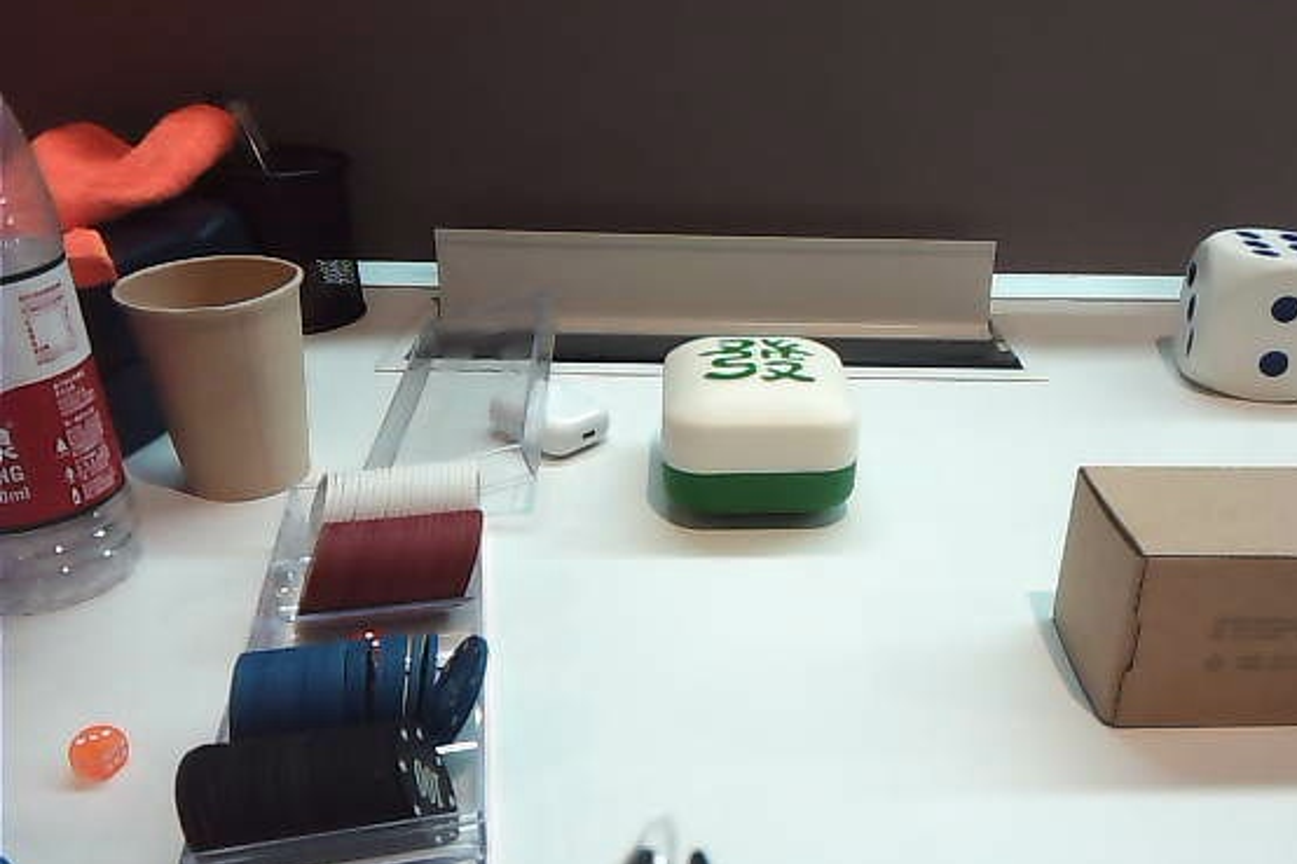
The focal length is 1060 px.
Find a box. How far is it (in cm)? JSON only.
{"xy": [1277, 598], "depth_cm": 34.1}
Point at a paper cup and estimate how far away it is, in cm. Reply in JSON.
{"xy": [216, 373], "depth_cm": 44.9}
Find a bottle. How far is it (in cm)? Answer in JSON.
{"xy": [47, 417], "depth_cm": 37.5}
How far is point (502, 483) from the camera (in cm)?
49.8
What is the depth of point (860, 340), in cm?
68.7
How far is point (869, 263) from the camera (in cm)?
70.5
